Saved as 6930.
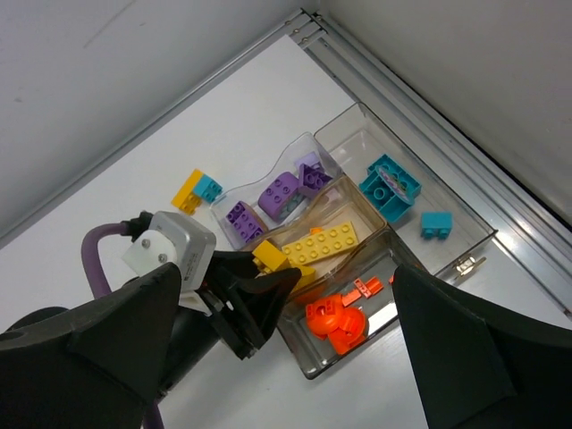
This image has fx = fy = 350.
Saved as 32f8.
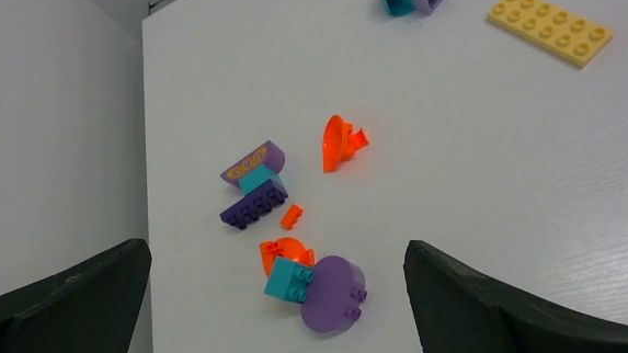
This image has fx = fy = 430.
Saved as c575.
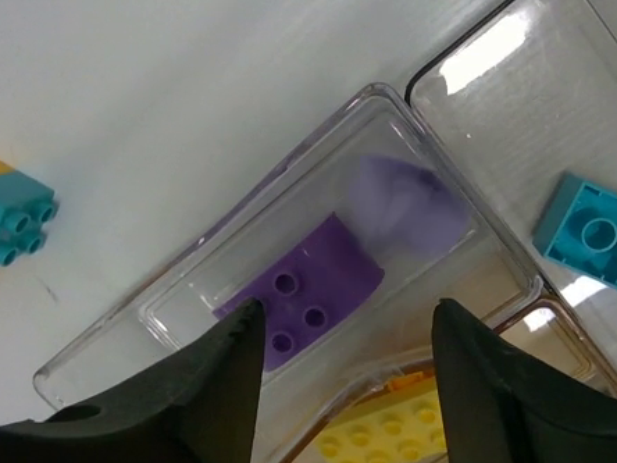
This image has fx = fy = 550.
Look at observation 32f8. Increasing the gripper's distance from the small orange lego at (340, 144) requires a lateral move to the left.
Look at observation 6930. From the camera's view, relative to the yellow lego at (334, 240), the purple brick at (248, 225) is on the left.
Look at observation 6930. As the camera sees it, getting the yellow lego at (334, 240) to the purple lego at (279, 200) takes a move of 3 inches left, 2 inches up and 1 inch forward.
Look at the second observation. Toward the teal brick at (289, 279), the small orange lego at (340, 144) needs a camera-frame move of 2 inches left, 5 inches down and 3 inches back.
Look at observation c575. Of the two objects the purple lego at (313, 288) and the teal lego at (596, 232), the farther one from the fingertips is the teal lego.
